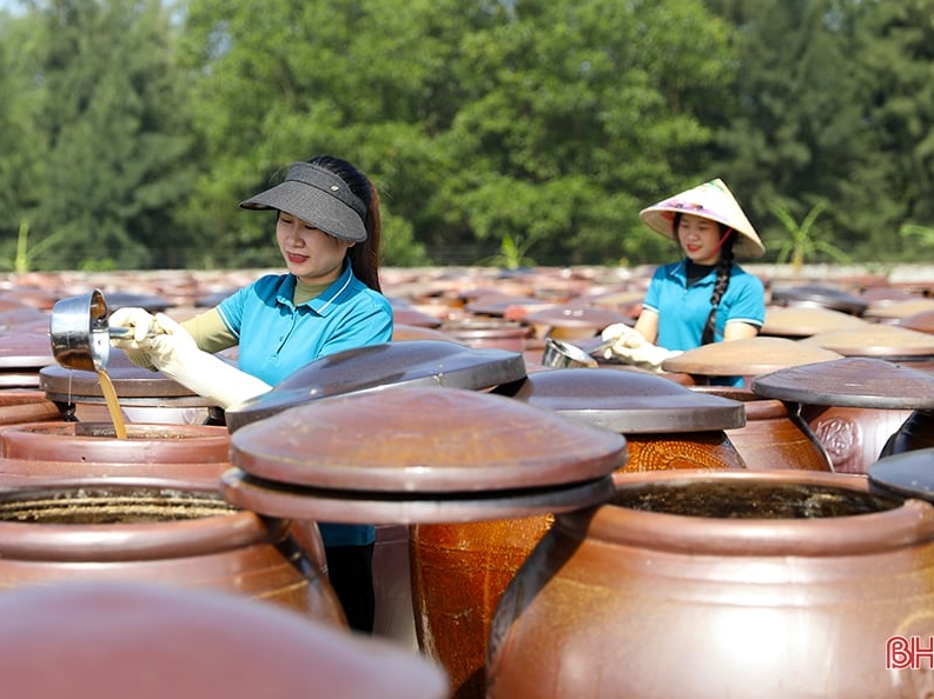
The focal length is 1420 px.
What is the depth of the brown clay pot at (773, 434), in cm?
396.9
